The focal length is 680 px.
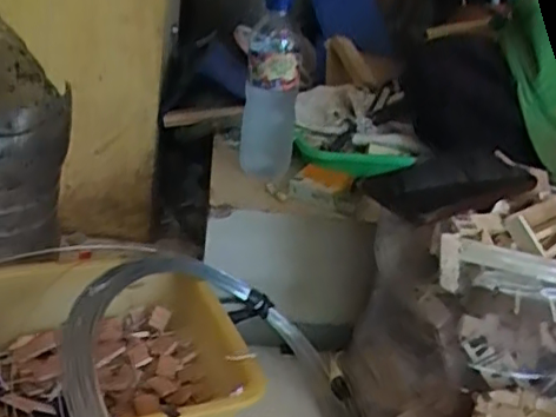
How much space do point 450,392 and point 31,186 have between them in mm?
481

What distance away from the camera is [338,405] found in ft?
2.45

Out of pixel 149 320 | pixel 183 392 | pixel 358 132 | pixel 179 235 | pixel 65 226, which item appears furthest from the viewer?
pixel 179 235

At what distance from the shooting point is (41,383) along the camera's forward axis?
0.68 metres

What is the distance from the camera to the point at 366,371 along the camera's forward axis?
28.87 inches

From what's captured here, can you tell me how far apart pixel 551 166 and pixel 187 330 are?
51.6cm

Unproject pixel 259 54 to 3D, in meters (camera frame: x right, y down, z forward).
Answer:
(-0.022, -0.187, 0.825)

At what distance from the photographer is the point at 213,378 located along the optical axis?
707mm

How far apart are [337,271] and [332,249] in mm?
34

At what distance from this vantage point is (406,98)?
965mm

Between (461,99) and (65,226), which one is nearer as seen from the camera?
(461,99)

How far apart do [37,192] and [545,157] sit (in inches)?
25.03

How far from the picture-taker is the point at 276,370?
33.06 inches

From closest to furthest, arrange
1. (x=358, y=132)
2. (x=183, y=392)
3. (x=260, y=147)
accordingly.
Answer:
(x=183, y=392)
(x=260, y=147)
(x=358, y=132)

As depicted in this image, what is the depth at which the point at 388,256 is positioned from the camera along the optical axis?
0.68 meters

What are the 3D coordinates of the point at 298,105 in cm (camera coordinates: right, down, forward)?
(3.1, -15.8, 103.9)

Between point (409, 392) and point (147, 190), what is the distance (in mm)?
533

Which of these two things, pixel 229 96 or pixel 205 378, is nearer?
pixel 205 378

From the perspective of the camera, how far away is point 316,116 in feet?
3.28

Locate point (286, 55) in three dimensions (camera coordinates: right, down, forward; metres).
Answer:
(0.011, -0.185, 0.823)

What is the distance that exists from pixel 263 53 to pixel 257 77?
30 millimetres

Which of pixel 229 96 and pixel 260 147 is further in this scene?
pixel 229 96

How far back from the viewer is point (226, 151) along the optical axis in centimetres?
93.0
